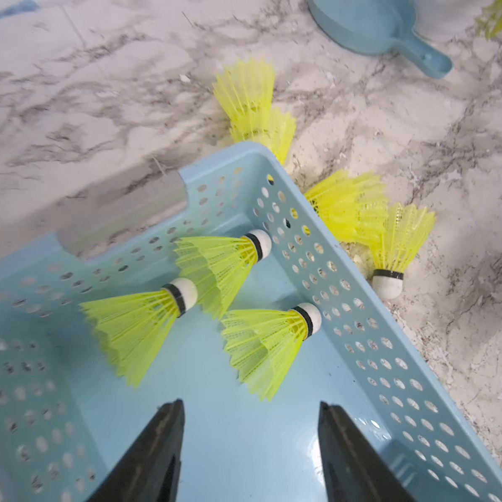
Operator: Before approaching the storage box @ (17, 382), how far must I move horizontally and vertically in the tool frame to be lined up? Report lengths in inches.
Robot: left 5.3 and down 1.8
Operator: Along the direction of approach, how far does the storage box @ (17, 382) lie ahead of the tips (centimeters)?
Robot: 5.1
